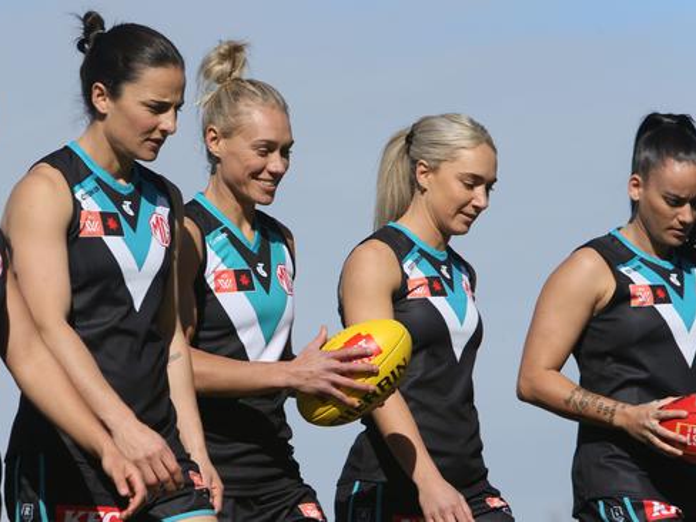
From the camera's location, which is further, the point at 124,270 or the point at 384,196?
the point at 384,196

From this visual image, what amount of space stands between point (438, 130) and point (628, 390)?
66.2 inches

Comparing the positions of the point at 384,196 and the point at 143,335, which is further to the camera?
the point at 384,196

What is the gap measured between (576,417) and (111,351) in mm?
3221

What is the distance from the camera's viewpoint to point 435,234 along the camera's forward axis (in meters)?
17.7

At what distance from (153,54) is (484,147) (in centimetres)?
320

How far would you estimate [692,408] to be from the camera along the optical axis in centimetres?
1628

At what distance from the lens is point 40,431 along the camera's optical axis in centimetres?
1437

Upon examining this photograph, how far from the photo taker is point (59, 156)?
14.8 m

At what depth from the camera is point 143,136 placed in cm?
1470

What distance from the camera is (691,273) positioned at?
1786 centimetres

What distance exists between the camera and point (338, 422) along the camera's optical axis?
15.6m

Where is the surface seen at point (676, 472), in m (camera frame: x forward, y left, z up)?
(17.14, -1.54, -0.99)

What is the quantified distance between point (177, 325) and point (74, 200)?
1020mm

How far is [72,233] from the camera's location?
14428 millimetres

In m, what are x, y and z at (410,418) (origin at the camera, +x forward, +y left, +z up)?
(16.60, -0.28, -0.72)

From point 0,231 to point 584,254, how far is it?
4.32m

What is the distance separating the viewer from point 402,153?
18238mm

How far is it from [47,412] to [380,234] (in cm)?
445

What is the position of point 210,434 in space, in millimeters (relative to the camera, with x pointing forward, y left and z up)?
(16386, 617, -777)
